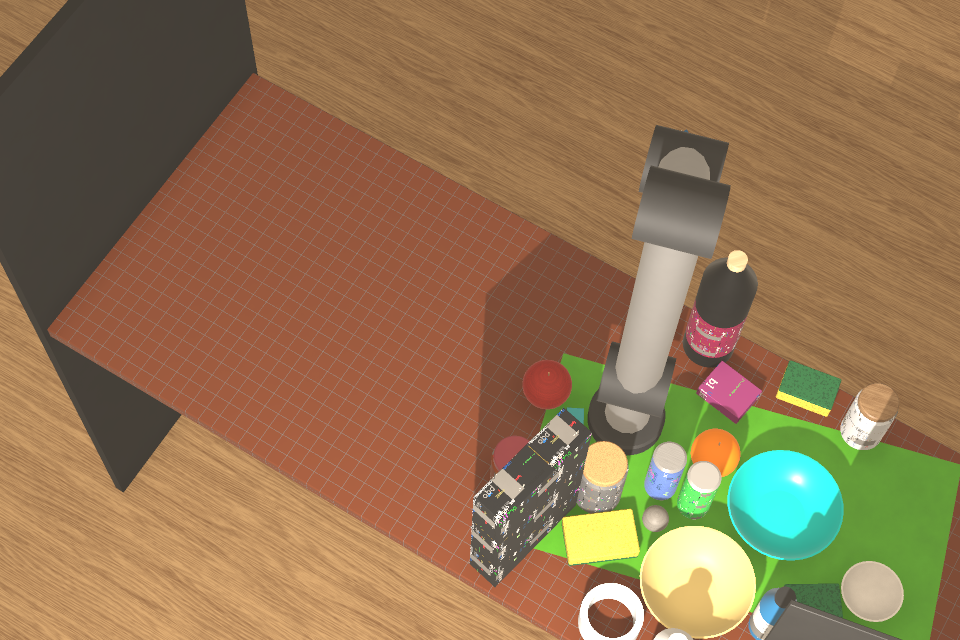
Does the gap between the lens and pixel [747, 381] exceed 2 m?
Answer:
Yes.
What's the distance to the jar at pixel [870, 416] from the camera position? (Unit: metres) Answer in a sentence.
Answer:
The jar at pixel [870, 416] appears at a camera distance of 2.64 m.
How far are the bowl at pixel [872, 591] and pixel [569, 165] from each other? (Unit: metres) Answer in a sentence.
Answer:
The bowl at pixel [872, 591] and pixel [569, 165] sit about 1.54 m from each other.
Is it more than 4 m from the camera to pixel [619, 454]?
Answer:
No.
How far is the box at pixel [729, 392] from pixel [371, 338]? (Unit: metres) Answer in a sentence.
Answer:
From the box at pixel [729, 392] to pixel [371, 338] it is 0.61 m.
